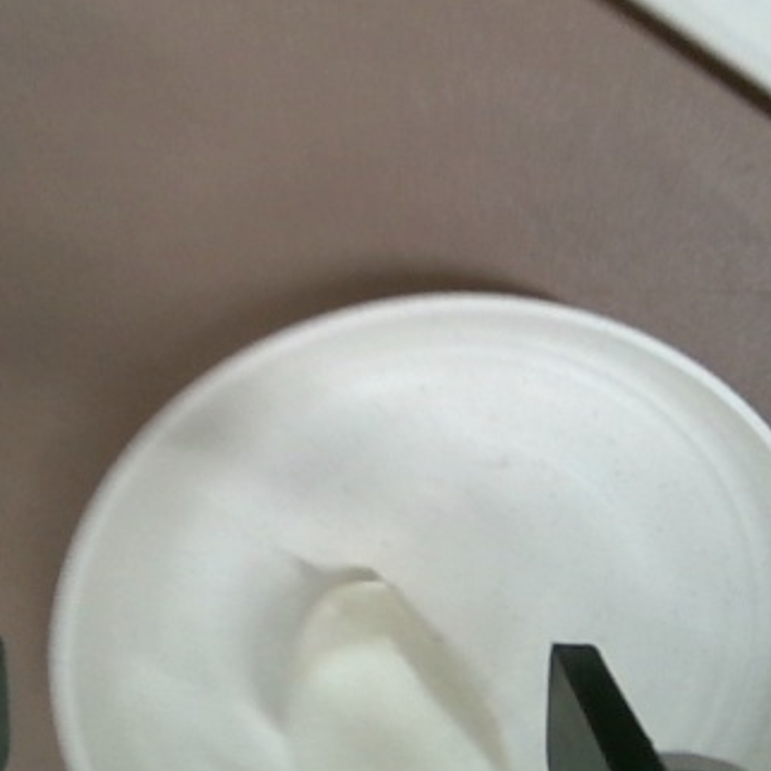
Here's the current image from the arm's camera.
Q: Give the along-axis distance from the fingertip plane to the bun at [389, 733]. Use inches.
A: 2.5
Q: is the bun at [389, 733] on the gripper's right side
Reply YES or NO.
A: YES.
Q: wrist camera vertical offset from the gripper axis to the bun at [389, 733]
Use inches. Count down as positive.
A: +1.5
